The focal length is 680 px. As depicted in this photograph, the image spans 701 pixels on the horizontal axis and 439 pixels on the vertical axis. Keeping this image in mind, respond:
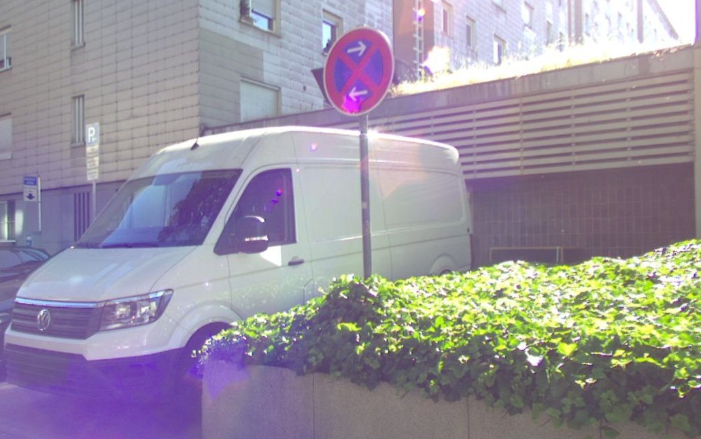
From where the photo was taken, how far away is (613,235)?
40.6 feet

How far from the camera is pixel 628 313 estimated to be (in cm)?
408

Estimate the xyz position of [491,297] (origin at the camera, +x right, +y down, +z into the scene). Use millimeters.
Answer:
(918, 510, 4754)

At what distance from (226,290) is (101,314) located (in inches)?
42.6

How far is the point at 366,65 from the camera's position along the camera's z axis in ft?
15.7

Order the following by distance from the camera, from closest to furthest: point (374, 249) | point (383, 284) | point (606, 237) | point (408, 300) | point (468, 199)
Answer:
point (408, 300)
point (383, 284)
point (374, 249)
point (468, 199)
point (606, 237)

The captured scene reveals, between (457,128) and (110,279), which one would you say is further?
(457,128)

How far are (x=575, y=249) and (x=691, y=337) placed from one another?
944 cm

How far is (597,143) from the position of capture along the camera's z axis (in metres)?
11.7

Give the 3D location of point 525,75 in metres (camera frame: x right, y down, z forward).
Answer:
(2.87, -2.36, 12.16)

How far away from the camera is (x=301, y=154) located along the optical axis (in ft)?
22.2

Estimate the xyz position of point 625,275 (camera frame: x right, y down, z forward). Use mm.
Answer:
(2023, 417, 5546)

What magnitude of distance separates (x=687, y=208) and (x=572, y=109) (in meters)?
2.31

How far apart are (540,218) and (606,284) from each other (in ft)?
27.6

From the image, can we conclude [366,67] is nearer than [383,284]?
Yes

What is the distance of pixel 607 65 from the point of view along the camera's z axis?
1156 cm

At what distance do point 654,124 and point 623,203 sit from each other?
4.67 feet

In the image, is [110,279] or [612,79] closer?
[110,279]

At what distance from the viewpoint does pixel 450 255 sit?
941 centimetres

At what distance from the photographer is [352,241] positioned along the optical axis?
23.9 ft

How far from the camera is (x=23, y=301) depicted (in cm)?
539

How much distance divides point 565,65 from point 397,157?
15.9ft

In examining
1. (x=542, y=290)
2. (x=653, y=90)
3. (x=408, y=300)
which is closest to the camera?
(x=408, y=300)
